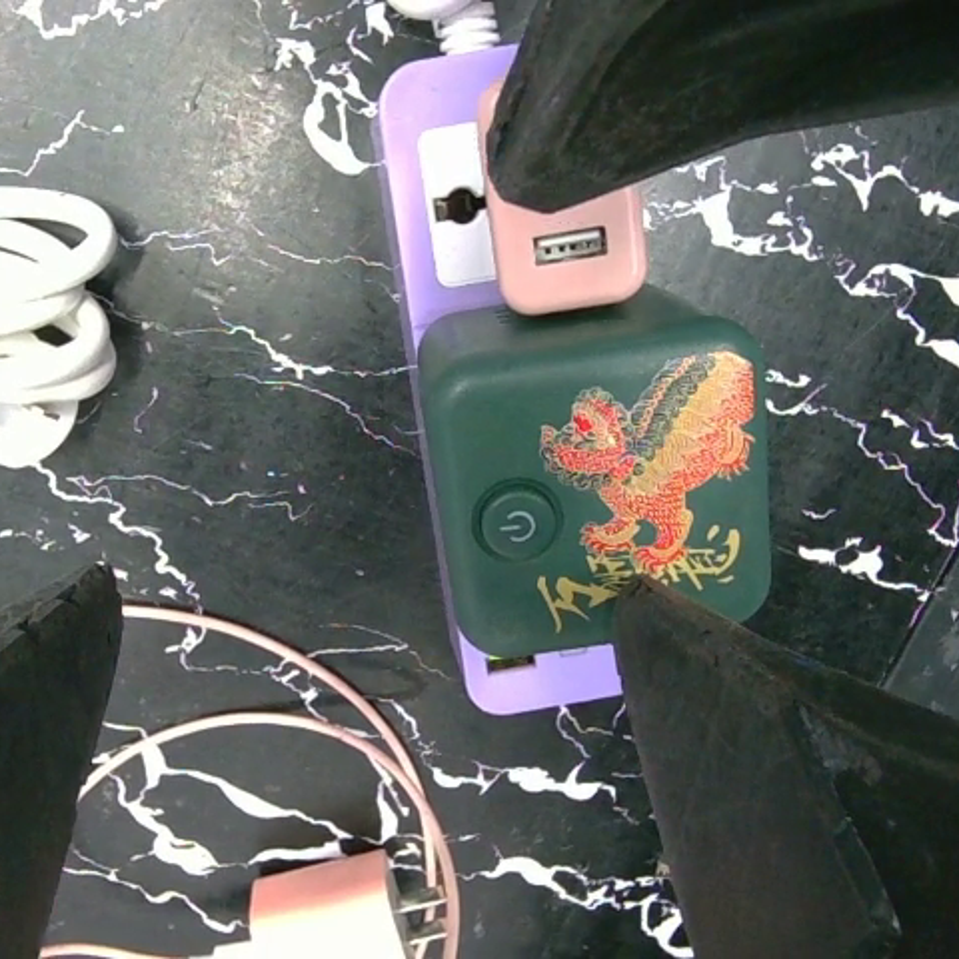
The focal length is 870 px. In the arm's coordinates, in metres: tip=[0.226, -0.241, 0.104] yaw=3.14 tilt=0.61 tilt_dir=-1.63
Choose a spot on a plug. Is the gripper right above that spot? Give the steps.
Plug: pixel (332, 910)
Going straight down, the gripper lands at: (354, 463)
Offset right in the image ≈ -0.008 m
Offset up in the image ≈ -0.128 m
Image right, in the arm's axes = (cos(yaw), sin(yaw)) = (cos(3.14), sin(3.14)) = (-1.000, 0.002)
Image up, in the arm's axes = (-sin(yaw), cos(yaw)) = (-0.002, -1.000)
Move = offset right × image right + offset up × image up = -0.008 × (-1.000, 0.002) + (-0.128) × (-0.002, -1.000) = (0.008, 0.128) m
Goal = tip + move = (0.226, -0.241) + (0.008, 0.128) = (0.234, -0.113) m
Distance to move = √(0.008² + 0.128²) = 0.128 m
Lined up (within 0.02 m)? 0.128 ≥ 0.02, so no
